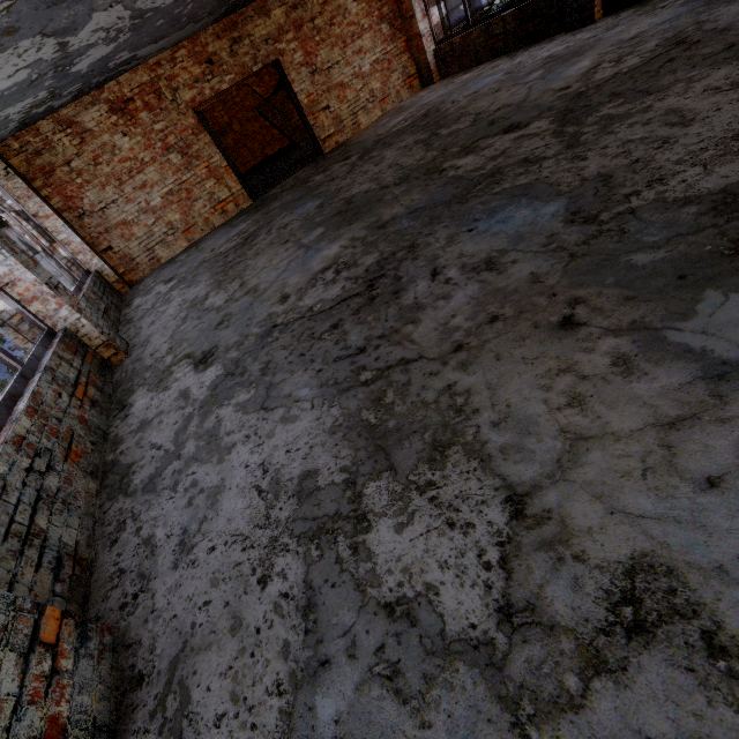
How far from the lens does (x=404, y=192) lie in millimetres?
4621

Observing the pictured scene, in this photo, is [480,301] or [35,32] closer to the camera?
[480,301]

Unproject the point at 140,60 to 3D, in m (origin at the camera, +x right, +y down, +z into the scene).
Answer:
(-4.54, -6.12, 7.32)

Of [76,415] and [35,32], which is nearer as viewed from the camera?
[76,415]

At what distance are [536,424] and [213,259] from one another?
266 inches

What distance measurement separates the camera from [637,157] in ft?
9.05

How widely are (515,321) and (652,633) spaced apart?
1.47 m

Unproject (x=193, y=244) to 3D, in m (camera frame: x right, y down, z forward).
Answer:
(-4.30, -3.06, 9.03)

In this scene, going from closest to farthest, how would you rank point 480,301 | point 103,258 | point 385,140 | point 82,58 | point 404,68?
1. point 480,301
2. point 82,58
3. point 385,140
4. point 103,258
5. point 404,68

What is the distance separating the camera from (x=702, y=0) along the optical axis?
15.7ft

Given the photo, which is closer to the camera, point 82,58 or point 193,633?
point 193,633

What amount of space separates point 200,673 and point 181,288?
6.03m

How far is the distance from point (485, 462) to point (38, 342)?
15.1 feet

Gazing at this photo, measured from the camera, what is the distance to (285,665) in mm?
1351

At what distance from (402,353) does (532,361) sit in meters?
0.79

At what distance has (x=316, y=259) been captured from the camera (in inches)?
170

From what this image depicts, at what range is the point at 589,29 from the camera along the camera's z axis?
6477 millimetres

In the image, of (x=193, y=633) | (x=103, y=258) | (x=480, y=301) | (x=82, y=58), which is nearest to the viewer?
(x=193, y=633)

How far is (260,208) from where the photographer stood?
8414 mm

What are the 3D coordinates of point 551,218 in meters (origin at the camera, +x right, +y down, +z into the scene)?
(1.32, -1.10, 2.69)

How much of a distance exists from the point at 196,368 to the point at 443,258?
253 cm

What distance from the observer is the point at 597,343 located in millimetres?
1743

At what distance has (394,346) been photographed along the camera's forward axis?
2434 millimetres
